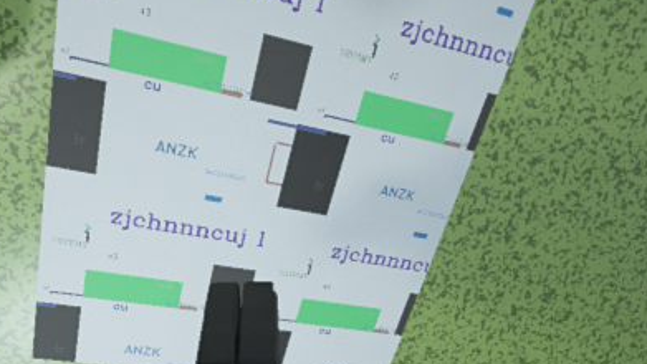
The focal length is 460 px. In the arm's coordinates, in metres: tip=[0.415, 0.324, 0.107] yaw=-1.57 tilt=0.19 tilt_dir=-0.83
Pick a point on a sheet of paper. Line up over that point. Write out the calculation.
Sheet of paper: at (266, 128)
Going straight down, the gripper lands at: (222, 185)
Error right in the picture ≈ 0.024 m
Error up in the picture ≈ 0.027 m
Picture right, in the arm's axes = (cos(yaw), sin(yaw)) = (cos(-1.57), sin(-1.57)) = (0.001, -1.000)
Picture up, in the arm's axes = (-sin(yaw), cos(yaw)) = (1.000, 0.001)
Move = error right × picture right + error up × picture up = 0.024 × (0.001, -1.000) + 0.027 × (1.000, 0.001) = (0.027, -0.024) m
Target = tip + move = (0.415, 0.324) + (0.027, -0.024) = (0.442, 0.300) m
Distance to move = √(0.027² + (-0.024)²) = 0.036 m
Lined up before moving (within 0.02 m)? 0.036 ≥ 0.02, so no
